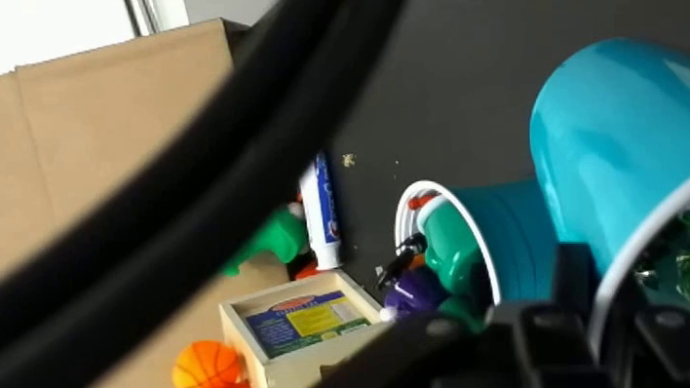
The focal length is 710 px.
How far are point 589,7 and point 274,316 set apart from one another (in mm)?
493

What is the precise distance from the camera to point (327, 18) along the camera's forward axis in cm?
11.6

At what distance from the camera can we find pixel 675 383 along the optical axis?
0.11m

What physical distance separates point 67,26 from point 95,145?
0.54 meters

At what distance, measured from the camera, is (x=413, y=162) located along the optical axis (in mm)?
600

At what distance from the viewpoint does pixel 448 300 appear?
0.34 m

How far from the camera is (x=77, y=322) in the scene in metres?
0.09

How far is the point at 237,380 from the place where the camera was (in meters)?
0.73

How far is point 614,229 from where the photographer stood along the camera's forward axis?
0.456 feet

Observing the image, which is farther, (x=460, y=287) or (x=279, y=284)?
(x=279, y=284)

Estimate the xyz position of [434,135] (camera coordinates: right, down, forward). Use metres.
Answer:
(0.071, -0.046, 0.560)

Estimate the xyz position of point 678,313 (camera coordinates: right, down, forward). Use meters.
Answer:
(0.061, 0.022, 0.123)

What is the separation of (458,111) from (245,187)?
0.43m

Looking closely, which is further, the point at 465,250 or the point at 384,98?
the point at 384,98

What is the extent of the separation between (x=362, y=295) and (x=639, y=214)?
63.8cm

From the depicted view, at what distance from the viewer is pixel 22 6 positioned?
1.28 m

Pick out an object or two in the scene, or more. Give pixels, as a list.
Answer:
- tilted cup [647, 121]

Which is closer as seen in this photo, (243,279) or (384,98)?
(384,98)
